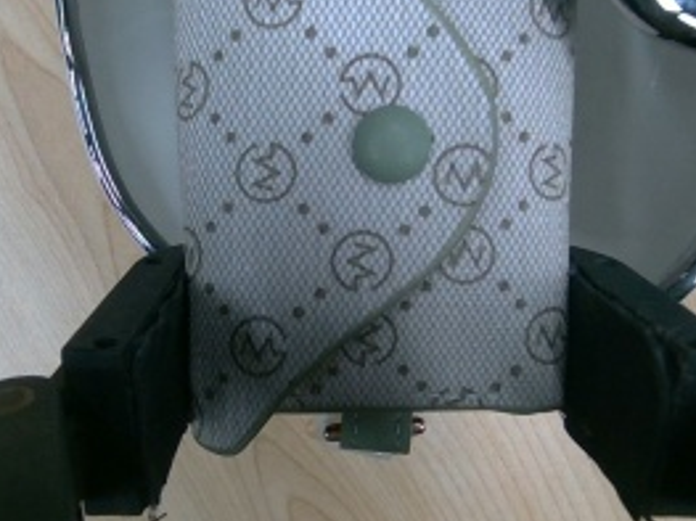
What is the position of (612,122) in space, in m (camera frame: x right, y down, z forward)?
(0.053, -0.028, 0.117)

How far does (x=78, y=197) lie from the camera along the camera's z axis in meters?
0.180

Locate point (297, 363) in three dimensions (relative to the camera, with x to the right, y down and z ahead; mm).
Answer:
(-7, 15, 83)

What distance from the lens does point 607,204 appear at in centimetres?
11.8

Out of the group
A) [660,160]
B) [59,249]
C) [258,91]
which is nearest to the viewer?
[258,91]

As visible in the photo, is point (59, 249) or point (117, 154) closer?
point (117, 154)

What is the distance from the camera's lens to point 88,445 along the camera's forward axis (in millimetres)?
69

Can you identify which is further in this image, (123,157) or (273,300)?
(123,157)

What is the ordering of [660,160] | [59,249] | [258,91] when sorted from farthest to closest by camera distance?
[59,249] → [660,160] → [258,91]

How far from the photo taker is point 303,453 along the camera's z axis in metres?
0.211

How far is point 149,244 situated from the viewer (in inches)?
4.50

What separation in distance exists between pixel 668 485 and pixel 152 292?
7.1 cm

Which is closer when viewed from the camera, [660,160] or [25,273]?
[660,160]

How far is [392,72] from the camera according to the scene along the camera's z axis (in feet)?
0.251

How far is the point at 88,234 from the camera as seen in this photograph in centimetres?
18.3

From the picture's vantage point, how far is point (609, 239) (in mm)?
106

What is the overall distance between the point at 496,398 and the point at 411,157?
37mm

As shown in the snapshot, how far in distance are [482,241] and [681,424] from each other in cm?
3.2

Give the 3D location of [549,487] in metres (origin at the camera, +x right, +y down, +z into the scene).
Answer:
(0.078, 0.089, 0.230)

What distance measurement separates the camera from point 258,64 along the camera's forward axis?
0.076 meters

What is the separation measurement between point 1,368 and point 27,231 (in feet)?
0.160

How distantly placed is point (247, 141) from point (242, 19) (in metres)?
0.016

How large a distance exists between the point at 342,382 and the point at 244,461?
14.2 centimetres
